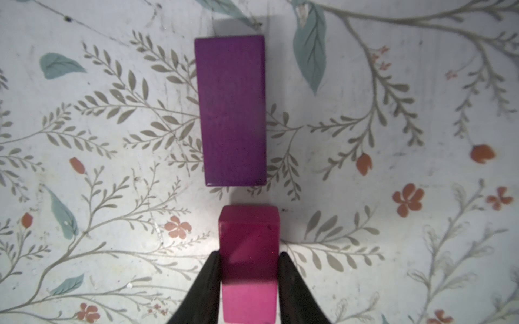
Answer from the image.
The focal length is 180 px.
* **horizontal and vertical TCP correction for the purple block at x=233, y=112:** Left 1 cm, up 7 cm
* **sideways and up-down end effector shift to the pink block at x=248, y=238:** Left 0 cm, up 2 cm
